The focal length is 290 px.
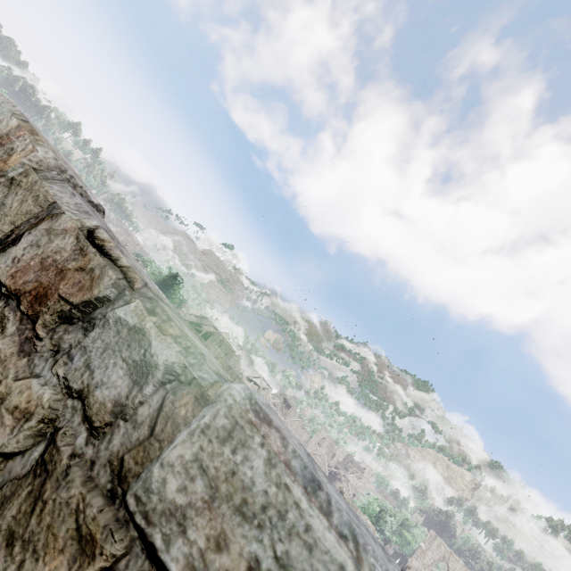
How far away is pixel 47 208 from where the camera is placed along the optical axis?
121cm

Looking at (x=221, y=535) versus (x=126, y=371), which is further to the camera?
(x=126, y=371)

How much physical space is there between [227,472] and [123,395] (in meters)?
0.39

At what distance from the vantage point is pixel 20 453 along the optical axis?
798 mm

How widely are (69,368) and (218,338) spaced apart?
180 feet

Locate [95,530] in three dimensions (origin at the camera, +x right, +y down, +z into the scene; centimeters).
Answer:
(-47, 61, 71)

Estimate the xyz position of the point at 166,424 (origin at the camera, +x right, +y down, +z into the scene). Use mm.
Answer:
(-334, 389, 800)

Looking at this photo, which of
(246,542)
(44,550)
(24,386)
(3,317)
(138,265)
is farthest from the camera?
(138,265)

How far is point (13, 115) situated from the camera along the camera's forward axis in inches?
59.2

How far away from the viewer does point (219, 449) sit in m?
0.73

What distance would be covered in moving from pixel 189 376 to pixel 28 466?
0.48m

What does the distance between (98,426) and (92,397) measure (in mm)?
87

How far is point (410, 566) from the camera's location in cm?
3319

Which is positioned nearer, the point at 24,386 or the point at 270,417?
the point at 270,417

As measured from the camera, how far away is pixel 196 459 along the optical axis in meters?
0.72

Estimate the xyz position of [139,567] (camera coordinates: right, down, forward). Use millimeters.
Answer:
(-341, 661, 668)

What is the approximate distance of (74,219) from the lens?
3.90 ft

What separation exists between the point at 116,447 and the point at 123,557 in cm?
24

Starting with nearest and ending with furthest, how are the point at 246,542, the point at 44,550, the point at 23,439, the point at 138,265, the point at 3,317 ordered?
the point at 246,542 → the point at 44,550 → the point at 23,439 → the point at 3,317 → the point at 138,265

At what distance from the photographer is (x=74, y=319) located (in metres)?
0.97

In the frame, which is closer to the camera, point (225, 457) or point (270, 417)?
point (225, 457)

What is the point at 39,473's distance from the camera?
77 cm

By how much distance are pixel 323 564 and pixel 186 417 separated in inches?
18.5
